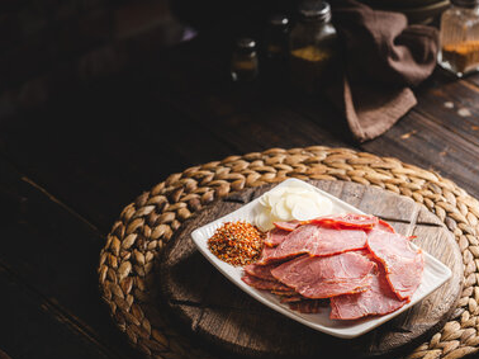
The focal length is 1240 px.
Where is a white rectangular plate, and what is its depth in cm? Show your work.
Position in the image: (316, 320)
Edges: (191, 236), (417, 302)
Apparent span = √((417 − 191)² + (302 − 236)²) = 235 px
Physical span ≈ 21.8 cm
Distance = focal length × physical span ÷ apparent span = 1240 × 21.8 ÷ 235 = 115.0 cm
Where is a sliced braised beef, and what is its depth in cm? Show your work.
Position in the image: (338, 265)
Edges: (245, 267), (422, 270)
Apparent span = √((422 − 245)² + (270 − 267)²) = 177 px
Physical span ≈ 16.4 cm
Distance = focal length × physical span ÷ apparent span = 1240 × 16.4 ÷ 177 = 114.9 cm
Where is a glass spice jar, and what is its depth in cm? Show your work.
Position in the image: (275, 47)
Edges: (273, 79), (279, 14)
Apparent span = √((279 − 273)² + (79 − 14)²) = 65 px
Physical span ≈ 8.3 cm
Distance = focal length × physical span ÷ apparent span = 1240 × 8.3 ÷ 65 = 158.3 cm
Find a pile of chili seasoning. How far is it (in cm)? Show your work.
Position in the image: (236, 242)
Edges: (208, 242), (261, 244)
Apparent span = √((261 − 208)² + (244 − 242)²) = 53 px
Physical span ≈ 5.1 cm
Distance = focal length × physical span ÷ apparent span = 1240 × 5.1 ÷ 53 = 119.3 cm
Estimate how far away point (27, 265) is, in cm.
130.9
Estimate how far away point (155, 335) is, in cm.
119.2
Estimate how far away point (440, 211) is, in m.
1.30
